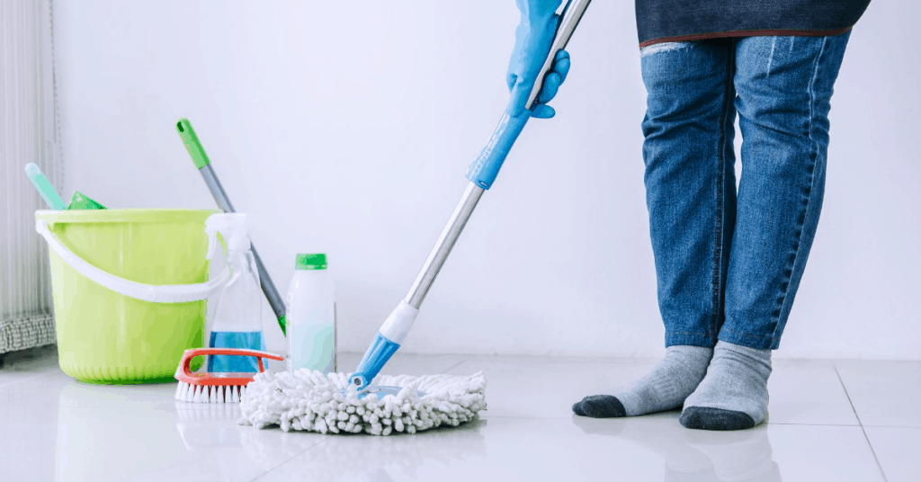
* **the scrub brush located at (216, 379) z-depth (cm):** 183
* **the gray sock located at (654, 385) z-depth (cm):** 173
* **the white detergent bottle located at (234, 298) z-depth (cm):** 202
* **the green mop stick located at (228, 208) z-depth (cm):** 216
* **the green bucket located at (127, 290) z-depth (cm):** 199
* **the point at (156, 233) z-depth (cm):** 202
